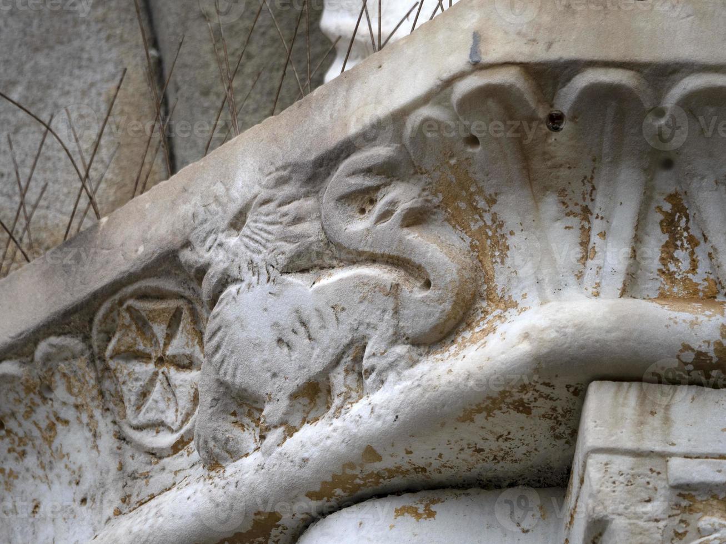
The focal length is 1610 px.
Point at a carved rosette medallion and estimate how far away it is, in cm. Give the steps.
Pixel: (151, 363)
Edge pixels: (146, 282), (156, 453)
Span in the image = sqrt((156 - 146)**2 + (453 - 282)**2) = 171 px
Physical span ~ 16.2 cm
Distance = focal length * physical span / span in the image = 1610 * 16.2 / 171 = 152.5 cm
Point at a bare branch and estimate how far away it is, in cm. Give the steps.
Pixel: (94, 154)
Edge pixels: (64, 239), (124, 68)
Span in the image = sqrt((124 - 64)**2 + (239 - 68)**2) = 181 px
Physical span ~ 18.3 cm
Distance = focal length * physical span / span in the image = 1610 * 18.3 / 181 = 162.8 cm
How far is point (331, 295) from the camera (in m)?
1.347
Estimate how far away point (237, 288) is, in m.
1.420
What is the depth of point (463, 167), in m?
1.306
